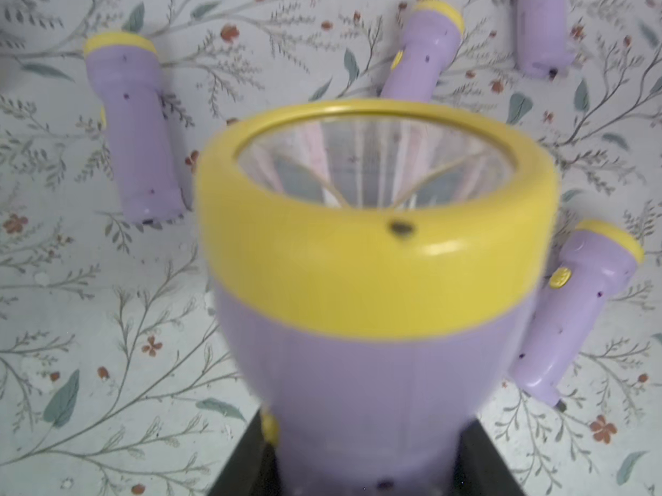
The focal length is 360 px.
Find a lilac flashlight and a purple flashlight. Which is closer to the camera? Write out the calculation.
Lilac flashlight: pixel (546, 56), depth ≈ 28.3 cm
Purple flashlight: pixel (122, 66), depth ≈ 23.4 cm
Compare the depths: 23.4 < 28.3
Answer: purple flashlight
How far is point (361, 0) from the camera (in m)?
0.304
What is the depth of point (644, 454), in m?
0.254
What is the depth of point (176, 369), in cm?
24.1
